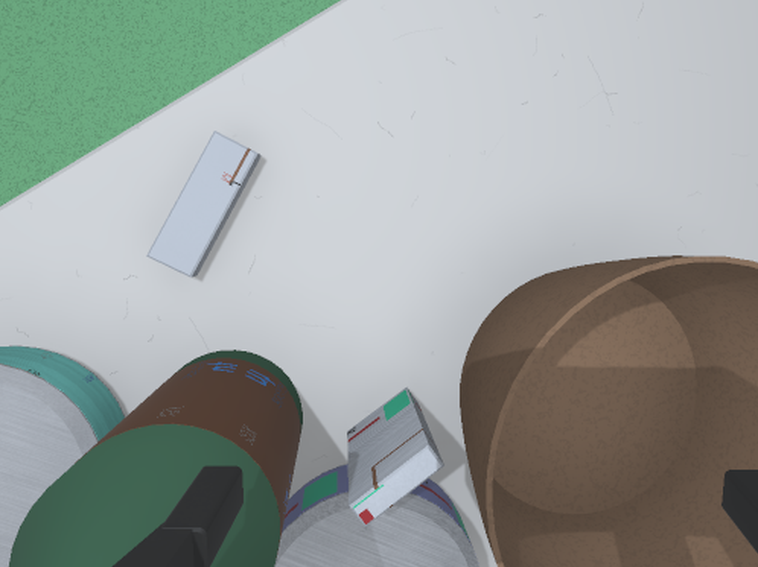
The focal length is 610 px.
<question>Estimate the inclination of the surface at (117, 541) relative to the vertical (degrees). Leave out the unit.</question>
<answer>28</answer>
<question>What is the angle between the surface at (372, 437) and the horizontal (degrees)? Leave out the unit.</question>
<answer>90</answer>
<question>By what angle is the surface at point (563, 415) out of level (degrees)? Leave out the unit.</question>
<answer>0</answer>
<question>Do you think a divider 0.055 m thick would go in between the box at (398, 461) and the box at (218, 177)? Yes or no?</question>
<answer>yes</answer>
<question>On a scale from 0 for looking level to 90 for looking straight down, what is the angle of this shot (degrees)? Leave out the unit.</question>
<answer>83</answer>
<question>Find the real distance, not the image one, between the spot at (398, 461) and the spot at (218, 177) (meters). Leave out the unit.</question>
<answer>0.124</answer>
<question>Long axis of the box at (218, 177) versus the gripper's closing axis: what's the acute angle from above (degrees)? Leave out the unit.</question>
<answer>63</answer>
